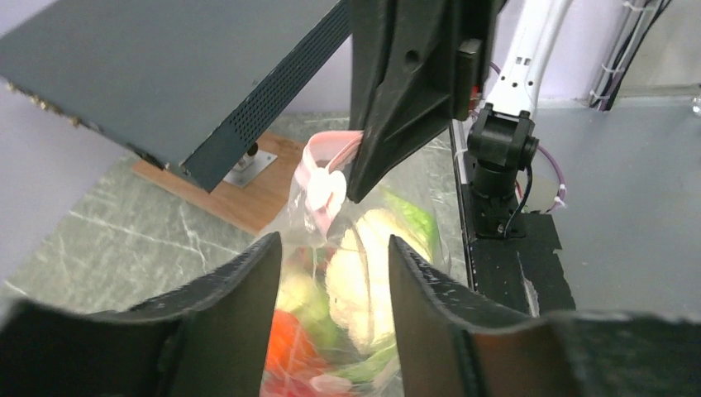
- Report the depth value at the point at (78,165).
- Roughly 26.7 inches.
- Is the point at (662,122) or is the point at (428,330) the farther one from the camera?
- The point at (662,122).
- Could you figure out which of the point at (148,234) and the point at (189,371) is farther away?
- The point at (148,234).
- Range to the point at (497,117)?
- Roughly 18.4 inches.
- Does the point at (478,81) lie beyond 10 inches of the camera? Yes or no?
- No.
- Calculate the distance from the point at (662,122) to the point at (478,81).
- Roughly 27.2 inches.
